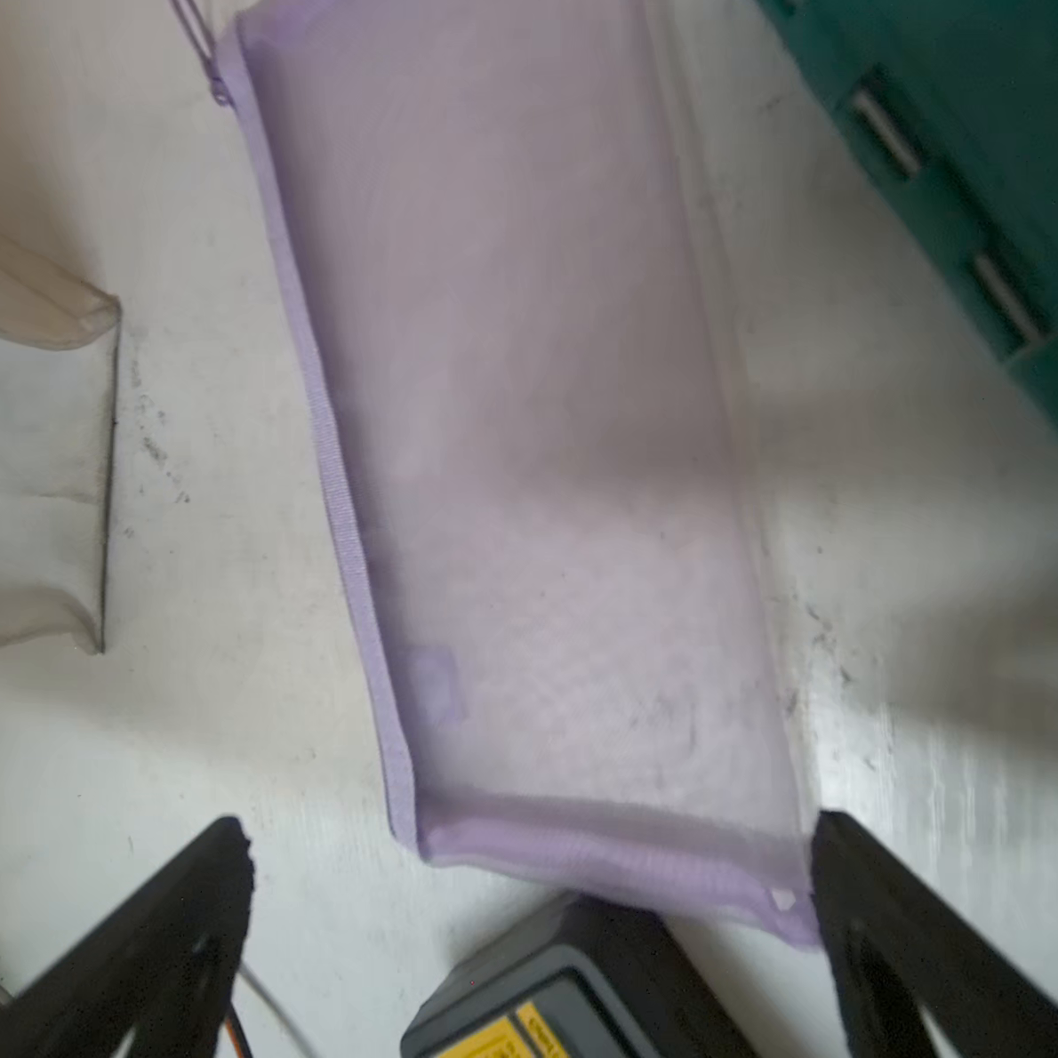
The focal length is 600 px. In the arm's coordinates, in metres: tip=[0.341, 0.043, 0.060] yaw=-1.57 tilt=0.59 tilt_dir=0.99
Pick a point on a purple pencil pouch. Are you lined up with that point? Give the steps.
Purple pencil pouch: pixel (453, 122)
Going straight down, the gripper lands at: (630, 715)
Error right in the image ≈ -0.043 m
Error up in the image ≈ 0.126 m
Image right, in the arm's axes = (cos(yaw), sin(yaw)) = (cos(-1.57), sin(-1.57)) = (0.001, -1.000)
Image up, in the arm's axes = (-sin(yaw), cos(yaw)) = (1.000, 0.001)
Move = error right · image right + error up · image up = -0.043 · (0.001, -1.000) + 0.126 · (1.000, 0.001) = (0.126, 0.043) m
Goal = tip + move = (0.341, 0.043) + (0.126, 0.043) = (0.467, 0.086) m
Length of the move = √(0.126² + 0.043²) = 0.133 m
Lined up (within 0.02 m)? 0.133 ≥ 0.02, so no
